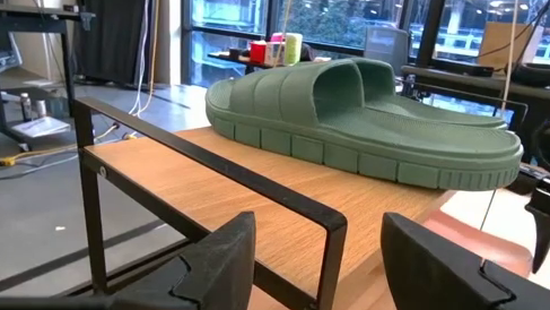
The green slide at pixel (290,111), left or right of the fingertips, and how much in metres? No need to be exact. left by 0.01 meters
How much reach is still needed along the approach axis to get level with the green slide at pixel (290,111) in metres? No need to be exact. approximately 0.13 meters
